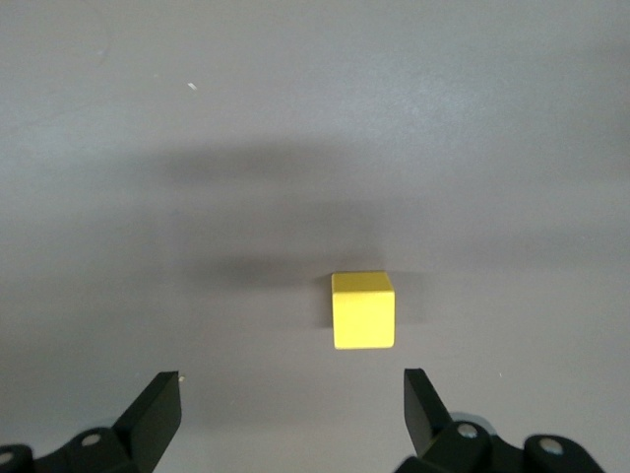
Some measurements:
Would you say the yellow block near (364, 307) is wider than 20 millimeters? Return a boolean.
true
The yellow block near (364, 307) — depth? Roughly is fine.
12 inches
